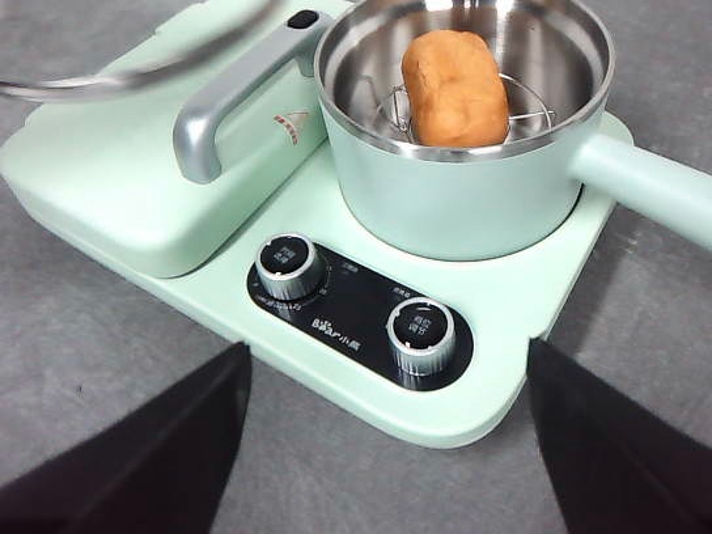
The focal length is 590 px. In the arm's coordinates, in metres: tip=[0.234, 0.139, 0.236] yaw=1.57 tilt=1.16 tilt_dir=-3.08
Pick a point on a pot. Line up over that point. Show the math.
Pot: pixel (469, 186)
Going straight down, the gripper lands: below the image
Offset right in the image ≈ 0.028 m
Offset up in the image ≈ 0.146 m
Image right, in the arm's axes = (cos(yaw), sin(yaw)) = (cos(1.57), sin(1.57)) = (0.001, 1.000)
Image up, in the arm's axes = (-sin(yaw), cos(yaw)) = (-1.000, 0.001)
Move = offset right × image right + offset up × image up = 0.028 × (0.001, 1.000) + 0.146 × (-1.000, 0.001) = (-0.146, 0.028) m
Goal = tip + move = (0.234, 0.139) + (-0.146, 0.028) = (0.088, 0.167) m
Distance to move = √((-0.146)² + 0.028²) = 0.149 m
Lined up before the move (within 0.02 m)? 0.149 ≥ 0.02, so no
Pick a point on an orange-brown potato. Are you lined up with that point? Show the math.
Orange-brown potato: pixel (454, 87)
Going straight down, the gripper lands: below the image
Offset right in the image ≈ 0.026 m
Offset up in the image ≈ 0.199 m
Image right, in the arm's axes = (cos(yaw), sin(yaw)) = (cos(1.57), sin(1.57)) = (0.001, 1.000)
Image up, in the arm's axes = (-sin(yaw), cos(yaw)) = (-1.000, 0.001)
Move = offset right × image right + offset up × image up = 0.026 × (0.001, 1.000) + 0.199 × (-1.000, 0.001) = (-0.199, 0.026) m
Goal = tip + move = (0.234, 0.139) + (-0.199, 0.026) = (0.035, 0.165) m
Distance to move = √((-0.199)² + 0.026²) = 0.201 m
Lined up (within 0.02 m)? 0.201 ≥ 0.02, so no
